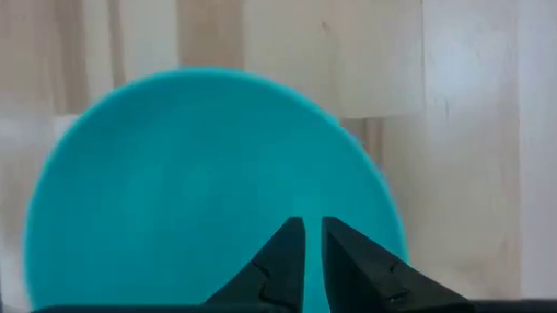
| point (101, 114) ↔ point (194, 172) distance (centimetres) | 5.7 |
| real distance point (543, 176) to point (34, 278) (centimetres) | 23.3 |
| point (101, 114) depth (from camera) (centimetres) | 13.4 |
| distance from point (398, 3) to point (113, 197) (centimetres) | 16.9 |
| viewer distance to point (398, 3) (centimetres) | 18.4 |
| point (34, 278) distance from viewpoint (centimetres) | 13.8 |
